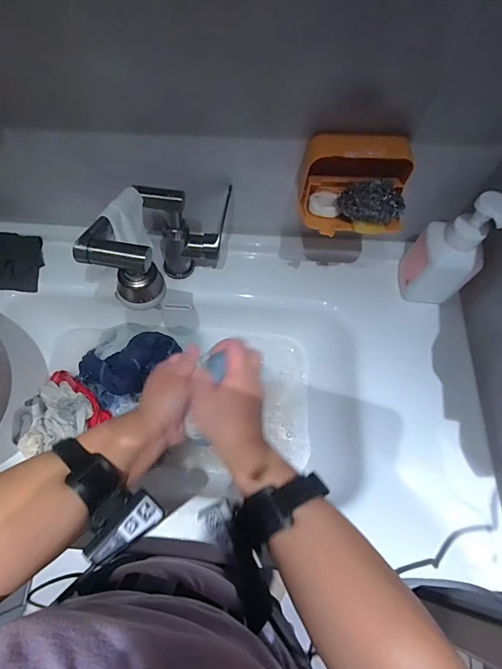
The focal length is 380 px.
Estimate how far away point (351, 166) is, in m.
0.445
